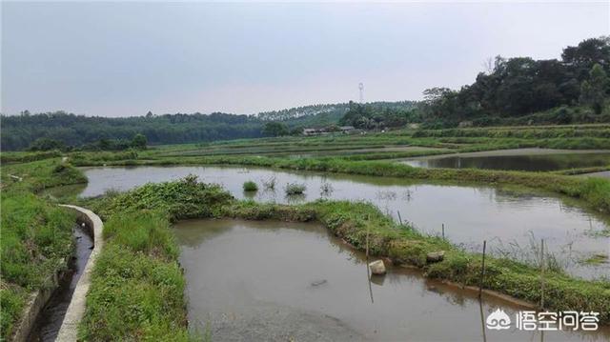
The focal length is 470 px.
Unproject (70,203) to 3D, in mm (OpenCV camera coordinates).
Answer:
(-9282, 1280, 18438)

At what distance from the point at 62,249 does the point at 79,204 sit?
7816 mm

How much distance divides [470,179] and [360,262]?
35.9 feet

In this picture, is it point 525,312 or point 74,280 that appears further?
point 74,280

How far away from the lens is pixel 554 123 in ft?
137

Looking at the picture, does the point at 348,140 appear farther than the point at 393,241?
Yes

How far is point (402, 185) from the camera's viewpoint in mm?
19609

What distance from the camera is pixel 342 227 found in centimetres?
1228

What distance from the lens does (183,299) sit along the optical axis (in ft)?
25.9

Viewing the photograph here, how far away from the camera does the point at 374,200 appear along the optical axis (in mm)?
16656

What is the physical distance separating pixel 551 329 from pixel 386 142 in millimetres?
38200

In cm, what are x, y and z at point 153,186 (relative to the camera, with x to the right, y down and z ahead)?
(-544, 55, 1680)

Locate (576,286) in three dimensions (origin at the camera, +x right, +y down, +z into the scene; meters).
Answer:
(4.09, 1.74, 7.04)

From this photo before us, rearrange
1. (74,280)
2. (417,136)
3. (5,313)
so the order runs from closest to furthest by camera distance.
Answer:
1. (5,313)
2. (74,280)
3. (417,136)

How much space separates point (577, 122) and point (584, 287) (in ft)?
125

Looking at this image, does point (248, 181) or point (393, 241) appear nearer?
point (393, 241)

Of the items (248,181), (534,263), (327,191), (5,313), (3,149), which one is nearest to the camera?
(5,313)

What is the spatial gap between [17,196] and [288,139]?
165ft

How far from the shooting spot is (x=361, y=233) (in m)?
11.2

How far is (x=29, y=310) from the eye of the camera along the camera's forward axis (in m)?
7.35

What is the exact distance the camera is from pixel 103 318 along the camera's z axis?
20.0 feet

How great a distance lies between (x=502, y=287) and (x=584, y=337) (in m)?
1.52

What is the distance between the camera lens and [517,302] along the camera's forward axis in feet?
24.3
